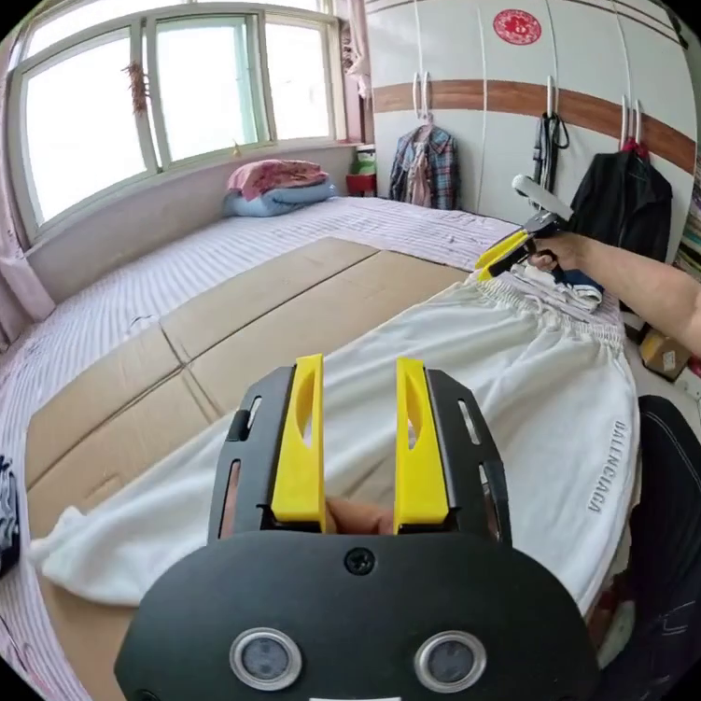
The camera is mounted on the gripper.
the spot at (414, 227) distance from viewpoint: 1051 mm
the spot at (451, 229) distance from viewpoint: 1018 mm
the spot at (494, 553) distance from viewpoint: 44 mm
the spot at (291, 576) distance from viewpoint: 42 mm
the spot at (284, 245) distance from viewpoint: 987 mm
